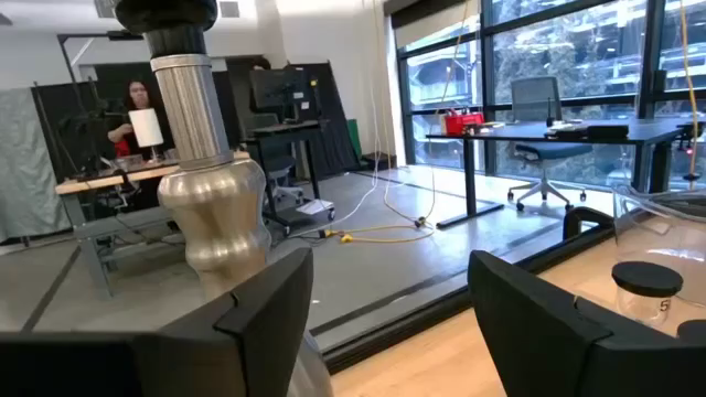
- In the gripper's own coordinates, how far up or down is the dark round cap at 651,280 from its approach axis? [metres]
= down by 0.103
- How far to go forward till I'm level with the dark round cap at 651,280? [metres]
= 0.153
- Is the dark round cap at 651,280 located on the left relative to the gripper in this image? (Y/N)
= N.
